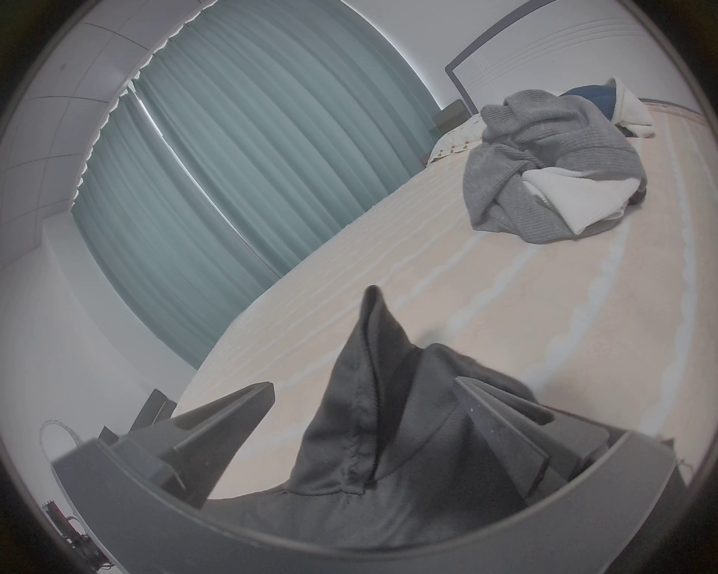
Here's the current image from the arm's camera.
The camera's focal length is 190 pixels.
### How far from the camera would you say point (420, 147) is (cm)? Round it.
I'd estimate 119 centimetres.

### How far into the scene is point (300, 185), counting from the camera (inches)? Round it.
Estimated at 46 inches.

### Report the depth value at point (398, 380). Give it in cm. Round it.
About 12 centimetres from the camera.

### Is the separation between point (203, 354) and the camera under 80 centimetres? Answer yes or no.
no

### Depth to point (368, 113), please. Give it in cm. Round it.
About 103 centimetres.

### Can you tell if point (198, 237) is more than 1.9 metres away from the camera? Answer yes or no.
no

